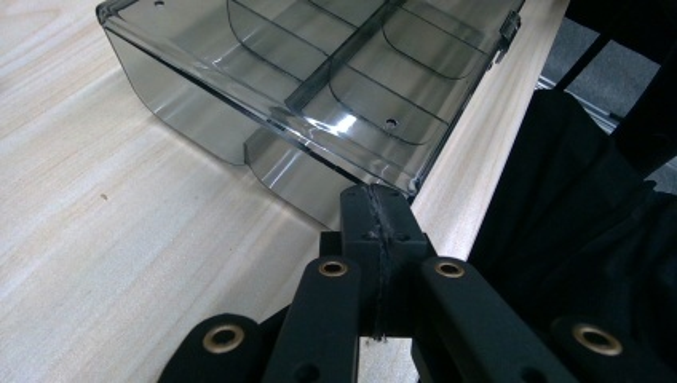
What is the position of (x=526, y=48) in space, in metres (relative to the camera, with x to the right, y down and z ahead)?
(0.127, -0.097, 0.233)

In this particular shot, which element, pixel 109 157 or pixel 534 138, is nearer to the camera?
pixel 109 157

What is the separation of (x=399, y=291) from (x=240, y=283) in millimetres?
74

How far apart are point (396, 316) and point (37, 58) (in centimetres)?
19.6

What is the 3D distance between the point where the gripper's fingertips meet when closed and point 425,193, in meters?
0.06

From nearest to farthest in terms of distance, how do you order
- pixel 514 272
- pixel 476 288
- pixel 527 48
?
pixel 476 288
pixel 527 48
pixel 514 272

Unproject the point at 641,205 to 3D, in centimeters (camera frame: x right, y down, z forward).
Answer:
(25.2, 1.1, 28.6)

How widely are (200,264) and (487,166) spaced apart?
144 millimetres

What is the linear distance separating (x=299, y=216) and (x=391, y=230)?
72mm

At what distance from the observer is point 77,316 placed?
0.12m

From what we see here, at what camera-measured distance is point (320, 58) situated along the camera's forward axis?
0.633 feet

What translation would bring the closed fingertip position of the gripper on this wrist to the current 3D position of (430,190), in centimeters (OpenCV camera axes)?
(3.4, -0.8, 5.2)

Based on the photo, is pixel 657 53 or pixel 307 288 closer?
pixel 307 288

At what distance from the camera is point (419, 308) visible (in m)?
0.07

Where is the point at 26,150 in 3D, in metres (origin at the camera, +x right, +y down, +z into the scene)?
(-0.126, -0.017, 0.139)

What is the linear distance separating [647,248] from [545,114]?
14.4 cm

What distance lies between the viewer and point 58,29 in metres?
0.17

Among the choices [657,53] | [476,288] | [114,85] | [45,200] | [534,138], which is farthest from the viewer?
[657,53]

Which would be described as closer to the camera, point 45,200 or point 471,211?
point 45,200

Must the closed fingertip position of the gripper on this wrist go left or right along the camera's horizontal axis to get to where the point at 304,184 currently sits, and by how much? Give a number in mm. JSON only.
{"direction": "left", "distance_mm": 22}

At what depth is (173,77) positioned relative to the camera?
0.12 metres

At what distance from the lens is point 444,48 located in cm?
21.5

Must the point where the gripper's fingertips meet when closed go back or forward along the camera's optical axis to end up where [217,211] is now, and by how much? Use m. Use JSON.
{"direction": "forward", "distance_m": 0.028}

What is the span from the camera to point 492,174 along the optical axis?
0.580 feet

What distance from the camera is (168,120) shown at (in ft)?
0.49

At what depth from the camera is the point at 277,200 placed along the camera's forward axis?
0.488ft

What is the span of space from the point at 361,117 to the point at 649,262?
22.8 cm
